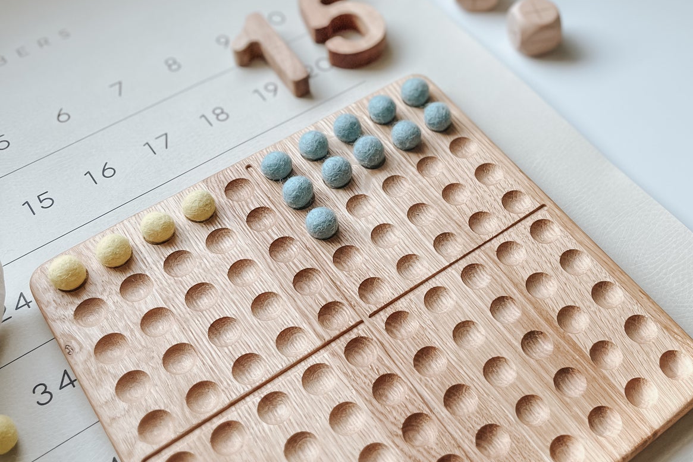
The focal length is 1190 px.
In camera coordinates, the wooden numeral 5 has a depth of 23.5 inches.
